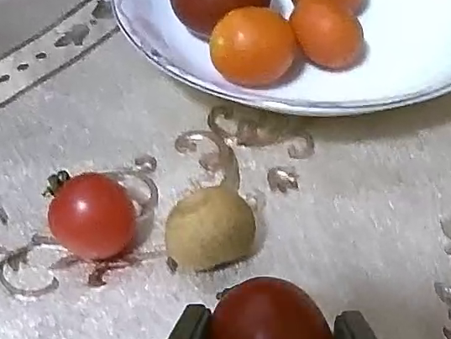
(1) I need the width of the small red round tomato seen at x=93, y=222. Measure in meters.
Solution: About 0.030 m, judging by the image.
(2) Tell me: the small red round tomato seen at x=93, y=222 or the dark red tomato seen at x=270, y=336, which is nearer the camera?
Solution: The dark red tomato, it seems.
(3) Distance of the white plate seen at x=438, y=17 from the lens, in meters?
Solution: That's 0.283 m.
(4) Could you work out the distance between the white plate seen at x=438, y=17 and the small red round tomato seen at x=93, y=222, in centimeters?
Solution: About 18.5 cm, straight-line.
